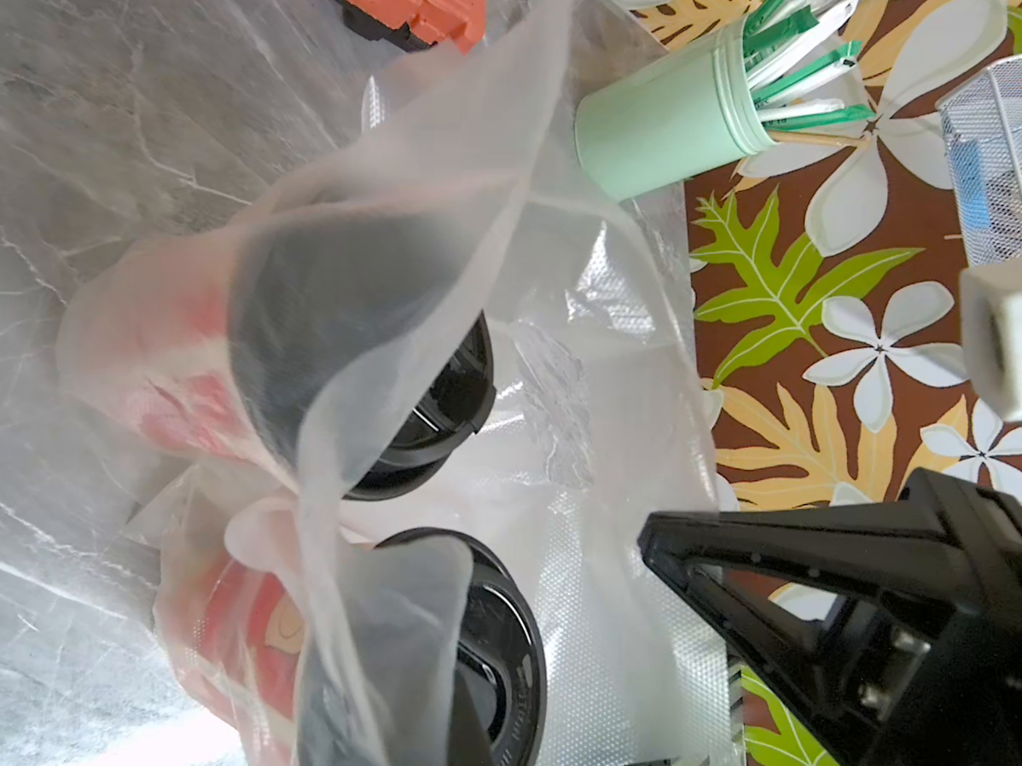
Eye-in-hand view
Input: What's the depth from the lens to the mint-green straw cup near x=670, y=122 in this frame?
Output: 502mm, roughly.
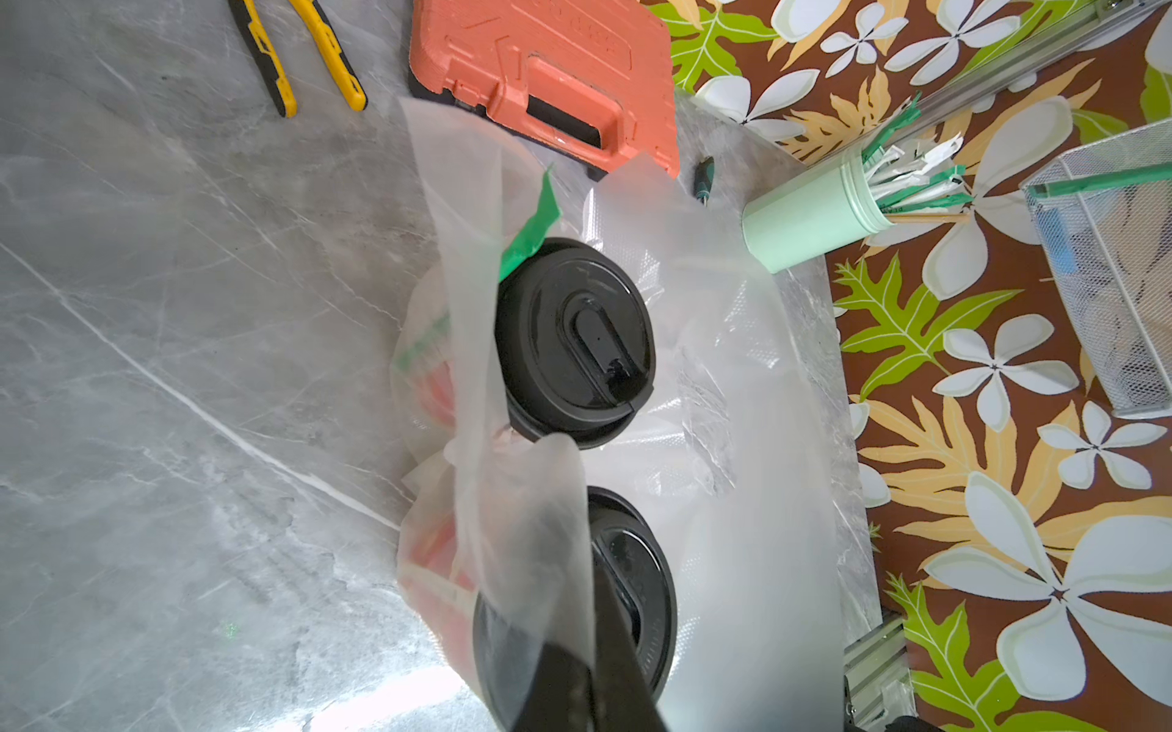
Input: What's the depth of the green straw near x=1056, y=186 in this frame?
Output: 452mm, roughly.
